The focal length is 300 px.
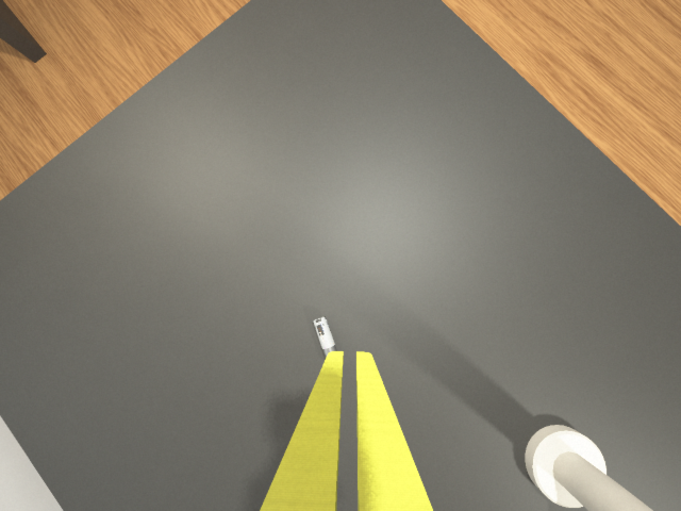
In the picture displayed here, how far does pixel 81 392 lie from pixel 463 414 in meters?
0.532

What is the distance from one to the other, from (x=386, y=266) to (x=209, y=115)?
359 mm

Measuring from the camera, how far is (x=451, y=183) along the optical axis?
44.2cm

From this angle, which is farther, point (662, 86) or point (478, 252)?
point (662, 86)

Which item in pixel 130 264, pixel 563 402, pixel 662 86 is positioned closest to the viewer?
pixel 563 402

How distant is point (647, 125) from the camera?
3.572 feet

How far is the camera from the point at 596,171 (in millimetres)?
437

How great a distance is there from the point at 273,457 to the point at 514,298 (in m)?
0.395

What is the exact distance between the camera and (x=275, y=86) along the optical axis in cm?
47.0

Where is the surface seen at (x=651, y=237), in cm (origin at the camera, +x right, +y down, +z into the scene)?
(43.7, -2.5, 42.4)

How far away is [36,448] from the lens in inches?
16.51

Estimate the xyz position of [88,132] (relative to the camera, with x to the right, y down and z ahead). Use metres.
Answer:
(-0.394, -0.192, 0.472)

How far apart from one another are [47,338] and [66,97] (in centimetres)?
123.4

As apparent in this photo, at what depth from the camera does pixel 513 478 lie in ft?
1.293

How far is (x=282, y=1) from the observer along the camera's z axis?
48.7cm

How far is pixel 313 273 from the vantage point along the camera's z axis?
434 millimetres

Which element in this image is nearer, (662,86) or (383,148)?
(383,148)
